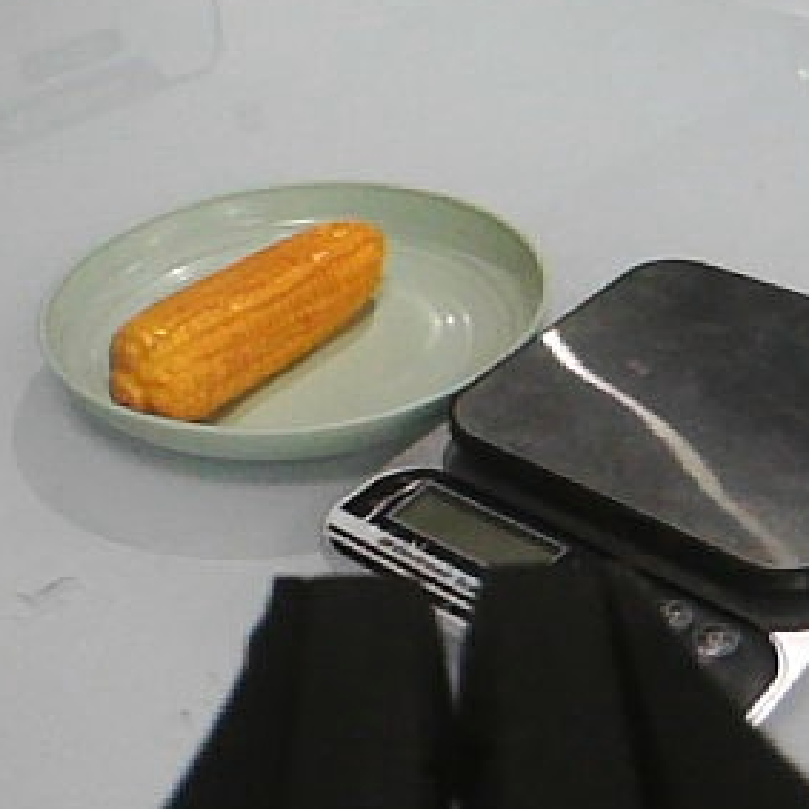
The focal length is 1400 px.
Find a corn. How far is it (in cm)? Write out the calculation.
Position in the image: (235, 327)
Edge pixels: (223, 270), (277, 370)
Size in pixels = sqrt((277 - 223)^2 + (370 - 270)^2) = 114 px
Real size ≈ 4.3 cm
Depth = focal length * real size / size in pixels = 1400 * 4.3 / 114 = 52.8 cm
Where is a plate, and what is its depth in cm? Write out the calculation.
Position in the image: (458, 304)
Edge pixels: (41, 321), (535, 321)
Size in pixels = 535 - 41 = 494 px
Real size ≈ 19.1 cm
Depth = focal length * real size / size in pixels = 1400 * 19.1 / 494 = 54.1 cm
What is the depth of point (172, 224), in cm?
61.7
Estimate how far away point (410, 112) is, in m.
0.787
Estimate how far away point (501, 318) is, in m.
0.556
